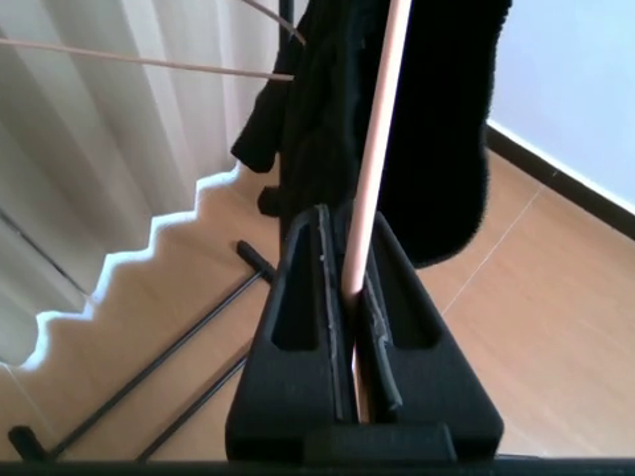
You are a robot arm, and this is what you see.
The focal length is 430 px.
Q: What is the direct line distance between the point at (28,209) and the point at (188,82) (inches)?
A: Estimated: 19.9 in.
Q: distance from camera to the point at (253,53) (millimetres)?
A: Roughly 1232 mm from the viewpoint.
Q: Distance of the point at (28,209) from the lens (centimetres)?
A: I'd say 92.3 cm.
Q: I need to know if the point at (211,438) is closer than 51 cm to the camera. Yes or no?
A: No
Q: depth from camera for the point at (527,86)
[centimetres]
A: I'd estimate 146.5 cm.
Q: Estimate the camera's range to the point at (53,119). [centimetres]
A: It's about 85.2 cm away.
